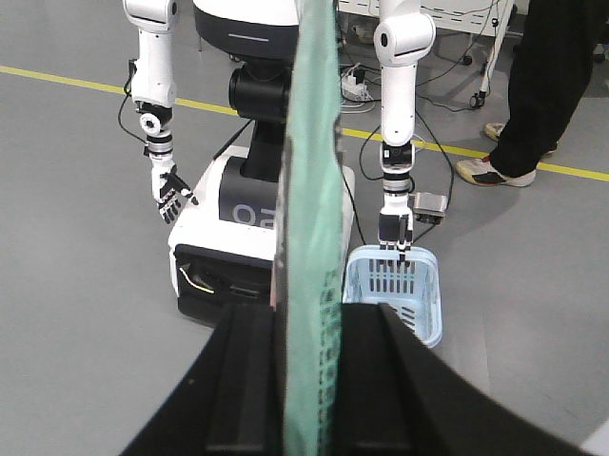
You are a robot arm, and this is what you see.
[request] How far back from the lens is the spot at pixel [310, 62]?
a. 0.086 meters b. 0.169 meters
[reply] a. 0.086 meters
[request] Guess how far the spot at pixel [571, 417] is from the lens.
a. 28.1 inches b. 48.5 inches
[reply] b. 48.5 inches
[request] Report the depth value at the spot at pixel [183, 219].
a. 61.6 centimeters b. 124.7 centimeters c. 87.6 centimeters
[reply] b. 124.7 centimeters
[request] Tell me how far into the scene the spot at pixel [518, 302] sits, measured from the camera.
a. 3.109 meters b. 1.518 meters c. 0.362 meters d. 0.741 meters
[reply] b. 1.518 meters
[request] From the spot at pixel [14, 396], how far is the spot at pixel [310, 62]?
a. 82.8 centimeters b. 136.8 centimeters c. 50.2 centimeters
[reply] b. 136.8 centimeters
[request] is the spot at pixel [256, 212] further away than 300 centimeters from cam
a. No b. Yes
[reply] a. No
